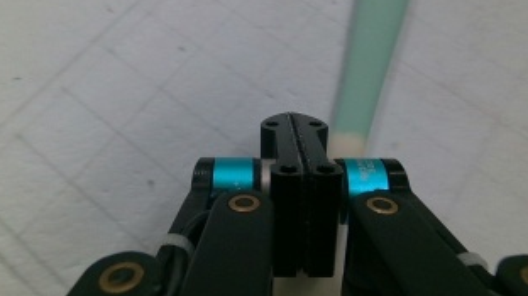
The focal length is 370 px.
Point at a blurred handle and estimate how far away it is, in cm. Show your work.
Position in the image: (374, 36)
Endpoints: (347, 35), (395, 46)
Size in the image = √((395 − 347)² + (46 − 35)²) = 49 px
Physical size ≈ 1.7 cm
Depth = focal length × physical size / size in the image = 370 × 1.7 / 49 = 12.8 cm
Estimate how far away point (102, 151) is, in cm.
11.2
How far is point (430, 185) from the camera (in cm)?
11.2
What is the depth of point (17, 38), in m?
0.13
